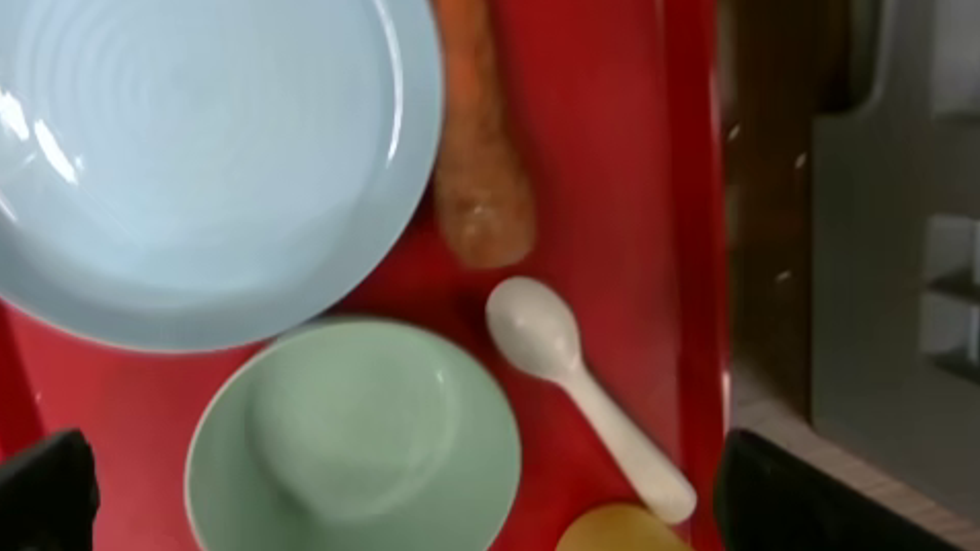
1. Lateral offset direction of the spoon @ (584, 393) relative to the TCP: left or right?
right
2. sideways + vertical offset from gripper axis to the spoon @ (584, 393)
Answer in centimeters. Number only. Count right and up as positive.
7.6, -11.7
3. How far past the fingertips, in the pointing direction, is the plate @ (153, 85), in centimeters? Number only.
16.7
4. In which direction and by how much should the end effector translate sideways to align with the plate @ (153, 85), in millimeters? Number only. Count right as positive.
-92
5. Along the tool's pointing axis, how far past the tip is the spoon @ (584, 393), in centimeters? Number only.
15.6
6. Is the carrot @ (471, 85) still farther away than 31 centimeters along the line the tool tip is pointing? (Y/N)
N
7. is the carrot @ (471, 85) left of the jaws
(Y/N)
N
